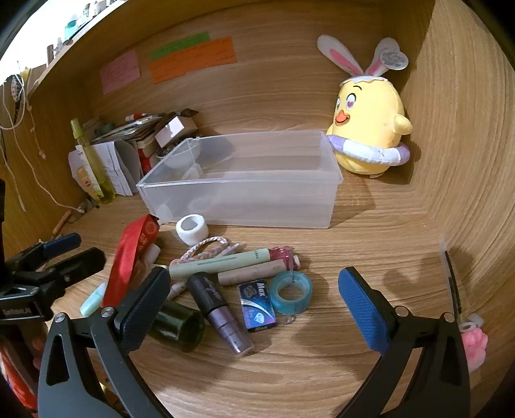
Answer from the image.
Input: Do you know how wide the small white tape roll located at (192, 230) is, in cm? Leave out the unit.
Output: 4
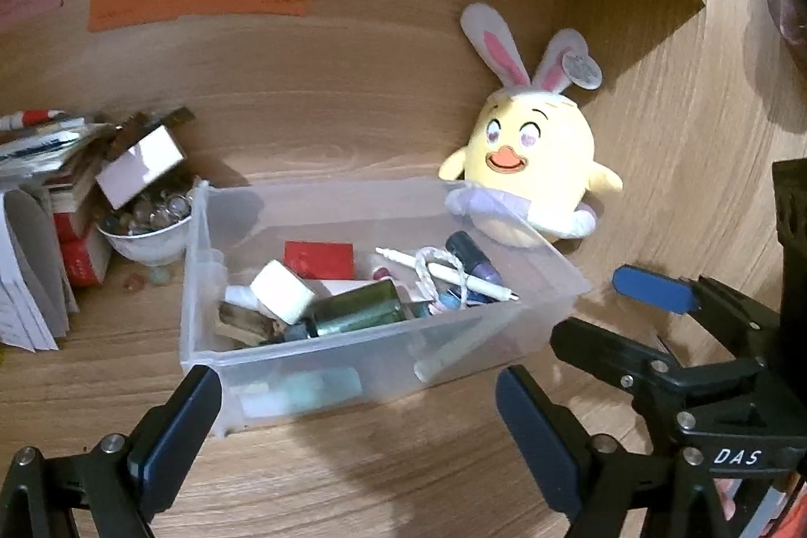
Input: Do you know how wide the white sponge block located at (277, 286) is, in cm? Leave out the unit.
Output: 4
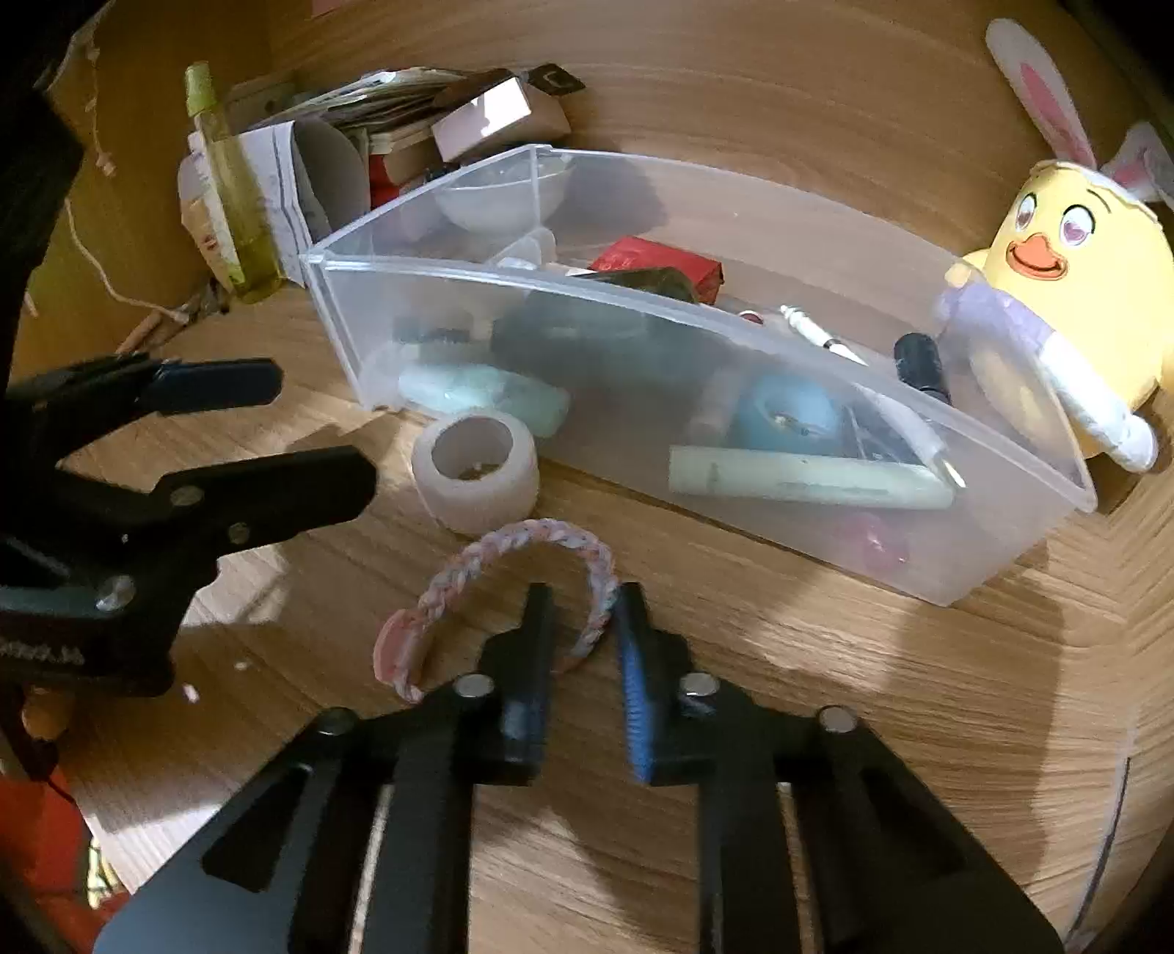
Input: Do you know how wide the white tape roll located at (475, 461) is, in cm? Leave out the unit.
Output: 4
